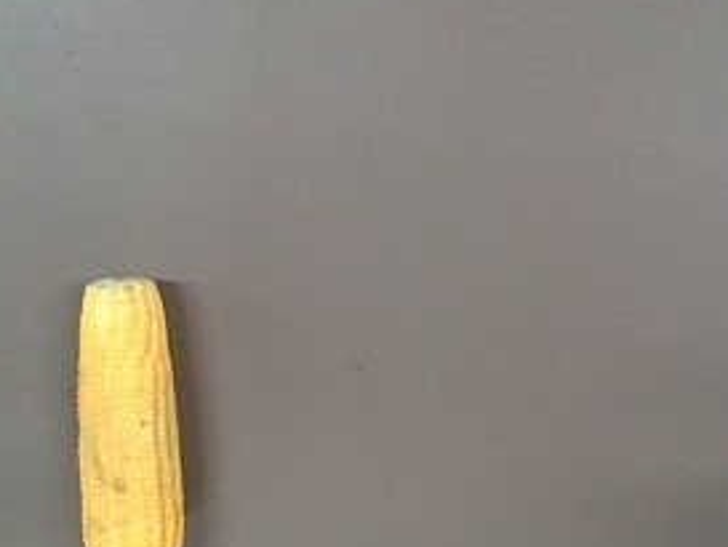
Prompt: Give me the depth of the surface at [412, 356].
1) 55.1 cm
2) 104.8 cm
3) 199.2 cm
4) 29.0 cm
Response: 1) 55.1 cm

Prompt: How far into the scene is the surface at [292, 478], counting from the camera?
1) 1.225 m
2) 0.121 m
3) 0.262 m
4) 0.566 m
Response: 4) 0.566 m

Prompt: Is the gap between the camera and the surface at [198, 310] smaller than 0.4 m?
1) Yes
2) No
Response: 2) No

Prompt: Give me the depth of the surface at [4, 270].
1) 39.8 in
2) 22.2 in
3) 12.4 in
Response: 2) 22.2 in

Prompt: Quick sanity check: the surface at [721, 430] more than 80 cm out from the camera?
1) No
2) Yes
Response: 1) No

